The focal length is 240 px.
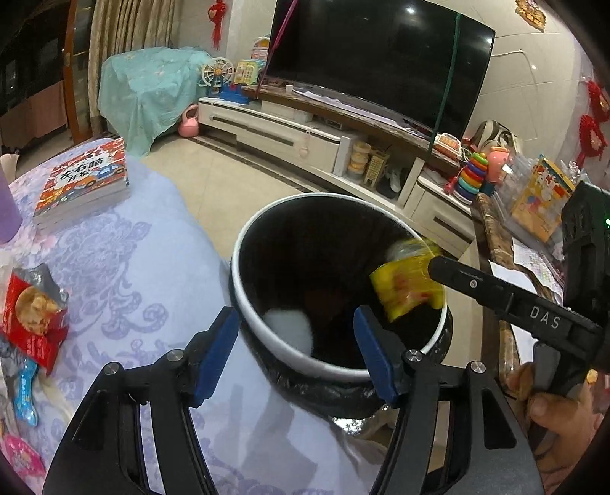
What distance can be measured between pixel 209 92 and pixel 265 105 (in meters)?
0.621

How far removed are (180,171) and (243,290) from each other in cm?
133.6

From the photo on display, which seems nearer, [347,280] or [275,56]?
[347,280]

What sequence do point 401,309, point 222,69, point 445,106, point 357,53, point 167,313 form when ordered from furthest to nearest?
1. point 222,69
2. point 357,53
3. point 445,106
4. point 401,309
5. point 167,313

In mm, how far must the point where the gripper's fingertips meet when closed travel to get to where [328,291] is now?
178

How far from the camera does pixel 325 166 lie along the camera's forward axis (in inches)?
44.97

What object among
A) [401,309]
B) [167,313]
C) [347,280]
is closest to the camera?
[167,313]

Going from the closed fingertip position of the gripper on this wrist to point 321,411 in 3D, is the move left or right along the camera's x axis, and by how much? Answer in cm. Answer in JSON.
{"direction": "right", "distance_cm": 1.9}

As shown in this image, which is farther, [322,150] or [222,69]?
[222,69]

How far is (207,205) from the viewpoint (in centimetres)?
104.8

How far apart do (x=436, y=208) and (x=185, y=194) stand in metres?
1.197

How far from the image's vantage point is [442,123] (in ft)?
2.648

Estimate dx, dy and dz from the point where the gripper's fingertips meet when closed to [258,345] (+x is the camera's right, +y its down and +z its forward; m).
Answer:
(-0.024, 0.030, 0.021)

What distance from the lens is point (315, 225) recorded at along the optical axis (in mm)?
270

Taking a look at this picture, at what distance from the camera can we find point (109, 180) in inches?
8.95

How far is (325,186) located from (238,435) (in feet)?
4.014

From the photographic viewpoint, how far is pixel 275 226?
239mm

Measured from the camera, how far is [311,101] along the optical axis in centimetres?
102.9

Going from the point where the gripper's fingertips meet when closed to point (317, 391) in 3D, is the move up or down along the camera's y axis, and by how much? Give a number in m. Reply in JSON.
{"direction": "down", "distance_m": 0.056}

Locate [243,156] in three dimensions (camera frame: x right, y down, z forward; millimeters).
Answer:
(-318, -590, 1376)

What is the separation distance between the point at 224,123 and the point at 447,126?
1329 mm

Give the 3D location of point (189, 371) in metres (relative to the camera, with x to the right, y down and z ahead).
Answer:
(-0.036, 0.042, 0.068)

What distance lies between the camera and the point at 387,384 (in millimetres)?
68

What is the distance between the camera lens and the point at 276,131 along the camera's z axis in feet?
3.865

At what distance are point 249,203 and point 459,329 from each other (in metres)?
0.988

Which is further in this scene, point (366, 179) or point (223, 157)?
point (223, 157)

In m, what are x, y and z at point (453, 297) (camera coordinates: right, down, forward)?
(0.504, 0.147, 0.607)
